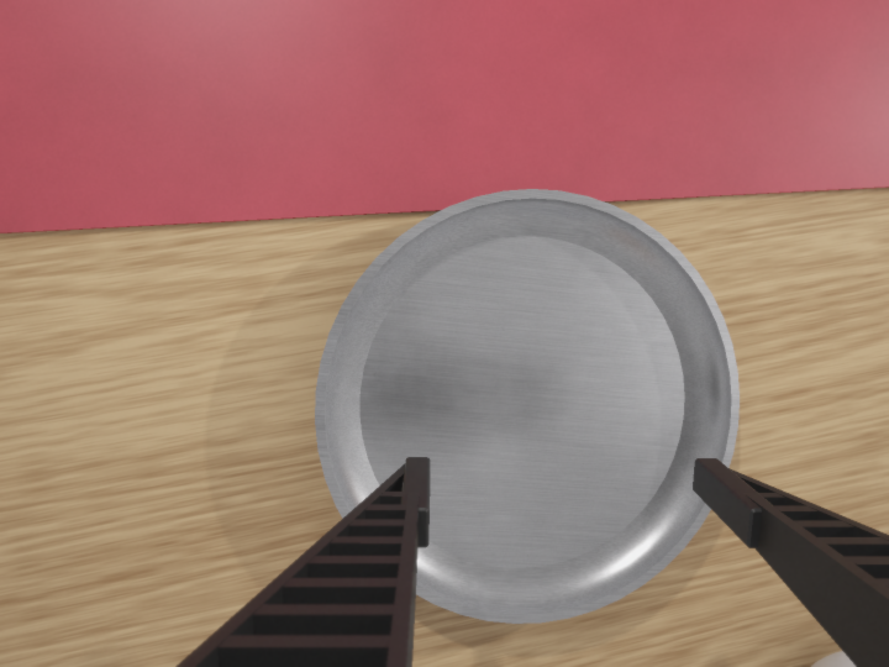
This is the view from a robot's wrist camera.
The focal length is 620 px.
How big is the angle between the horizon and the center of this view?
82°
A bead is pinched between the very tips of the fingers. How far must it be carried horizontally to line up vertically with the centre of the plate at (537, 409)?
0.01 metres
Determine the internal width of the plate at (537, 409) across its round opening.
0.14 metres
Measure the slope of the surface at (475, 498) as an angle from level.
0°
